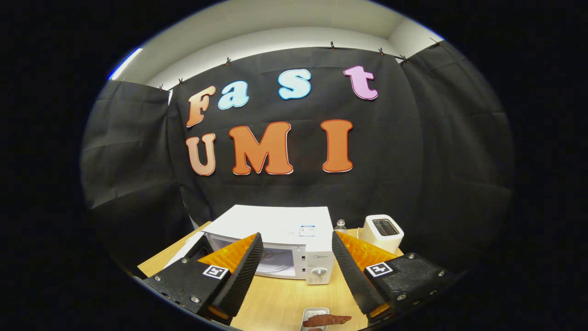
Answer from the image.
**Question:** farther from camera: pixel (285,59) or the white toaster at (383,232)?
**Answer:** Pixel (285,59) is deeper.

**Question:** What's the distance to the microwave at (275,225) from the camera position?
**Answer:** That's 46.3 centimetres.

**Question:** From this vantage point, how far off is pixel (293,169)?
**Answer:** About 78.6 centimetres.

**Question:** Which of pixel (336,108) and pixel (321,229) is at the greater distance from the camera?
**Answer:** Pixel (336,108) is farther.

